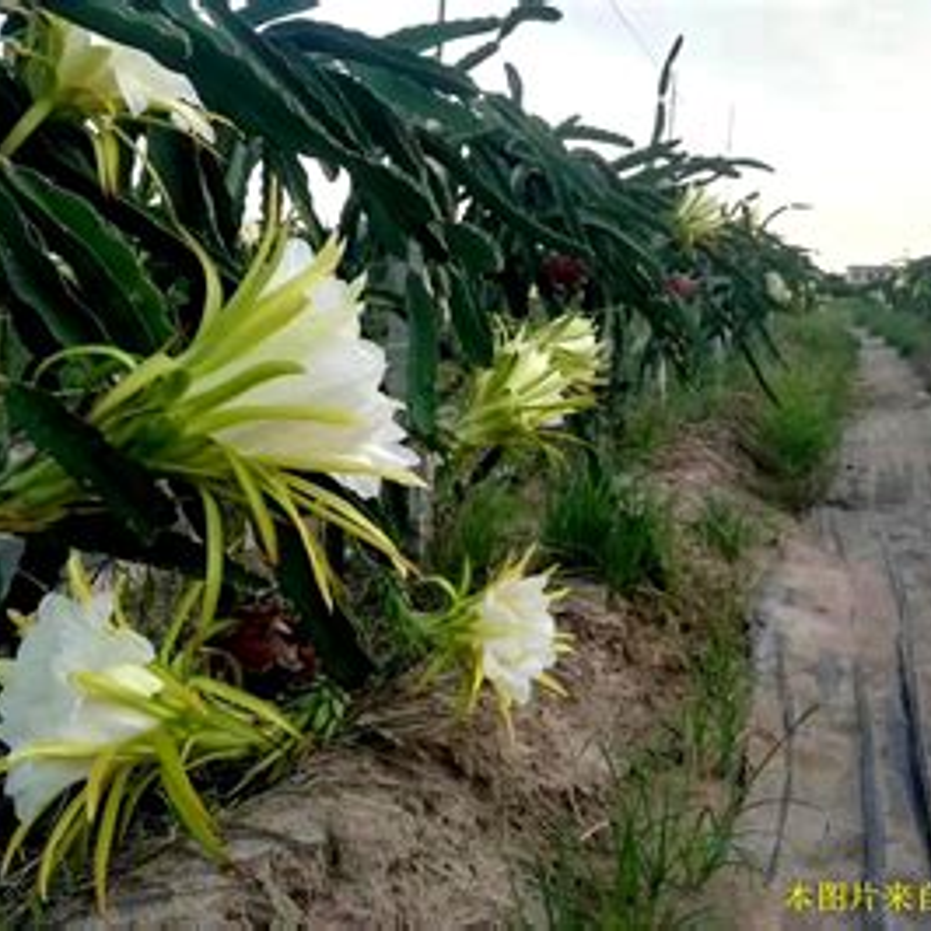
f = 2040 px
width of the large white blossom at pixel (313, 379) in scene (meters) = 0.150
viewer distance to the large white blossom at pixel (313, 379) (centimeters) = 128.3
